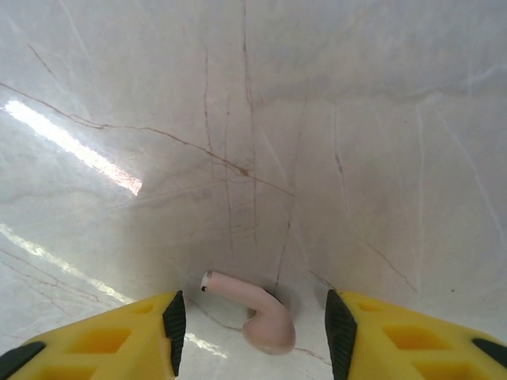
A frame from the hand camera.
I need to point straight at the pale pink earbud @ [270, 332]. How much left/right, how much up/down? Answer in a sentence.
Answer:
You'd go 0.4 cm right and 0.3 cm down.
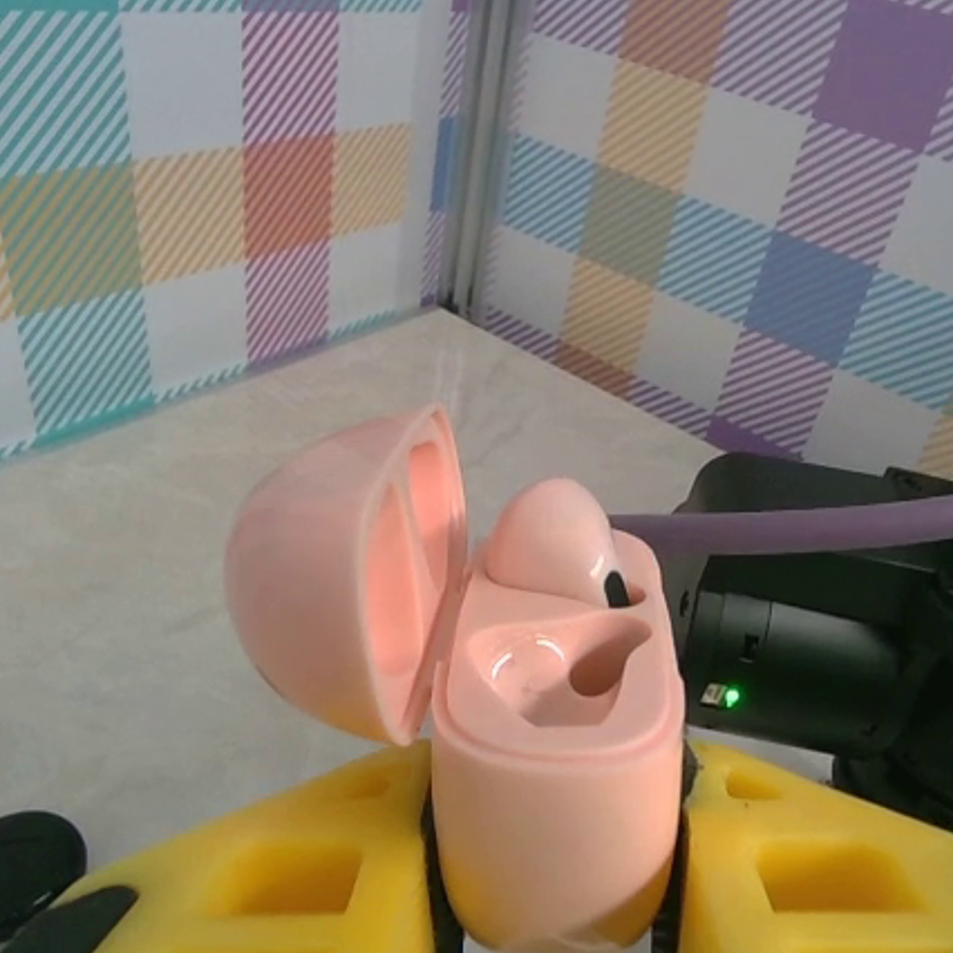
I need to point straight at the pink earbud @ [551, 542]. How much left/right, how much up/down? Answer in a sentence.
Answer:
You'd go 0.1 cm left and 2.7 cm up.
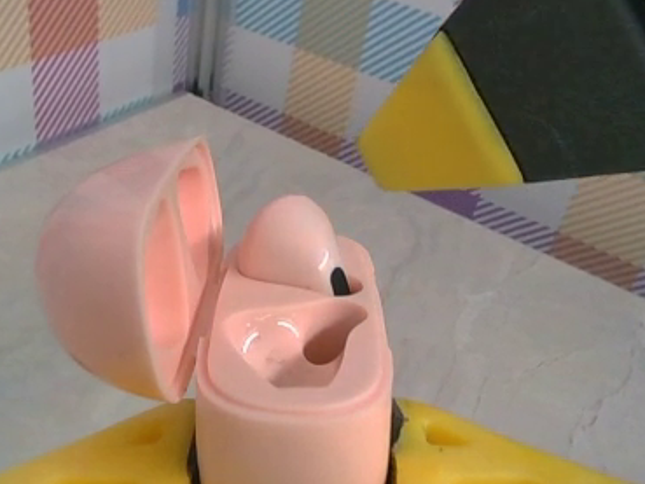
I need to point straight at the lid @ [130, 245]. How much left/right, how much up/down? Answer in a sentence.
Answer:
You'd go 1.8 cm left and 3.4 cm up.
